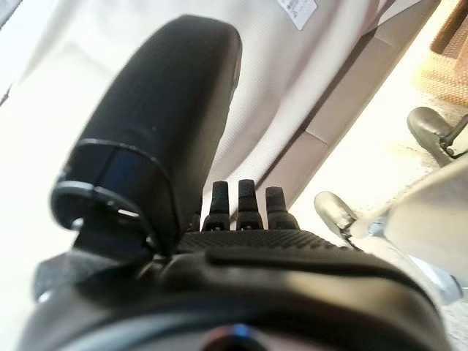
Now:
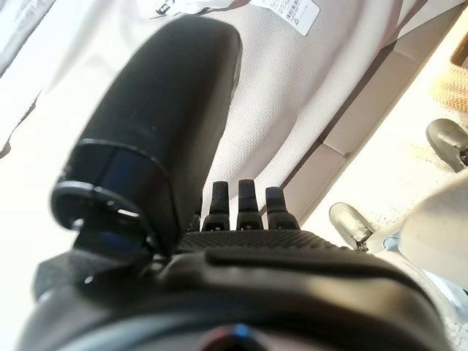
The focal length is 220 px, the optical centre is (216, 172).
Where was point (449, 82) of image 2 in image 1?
[429, 70]
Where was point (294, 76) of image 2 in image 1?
[274, 62]
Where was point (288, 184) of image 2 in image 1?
[271, 172]
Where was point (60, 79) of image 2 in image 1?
[35, 67]
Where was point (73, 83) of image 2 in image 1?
[48, 71]
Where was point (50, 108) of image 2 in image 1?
[25, 98]
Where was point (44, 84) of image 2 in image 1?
[19, 73]
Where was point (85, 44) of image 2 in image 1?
[60, 31]
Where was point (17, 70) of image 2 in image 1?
out of view
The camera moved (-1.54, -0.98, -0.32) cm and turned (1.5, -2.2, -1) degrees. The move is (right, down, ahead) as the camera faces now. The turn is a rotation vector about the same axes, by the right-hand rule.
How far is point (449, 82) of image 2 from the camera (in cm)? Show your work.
In image 1: (429, 70)
Lens distortion: small
Without the rotation = (429, 70) rotated by (-1.5, 2.2, 1) degrees = (445, 77)
Disparity in y = 77 − 82 = -5 px, too small to triangulate
Depth by eye ≈ 52.5 cm
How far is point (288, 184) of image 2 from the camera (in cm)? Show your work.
In image 1: (271, 172)
Lens distortion: small
Without the rotation = (271, 172) rotated by (-1.5, 2.2, 1) degrees = (280, 179)
Disparity in x = 280 − 288 = -8 px, too small to triangulate
Depth by eye ≈ 46.7 cm
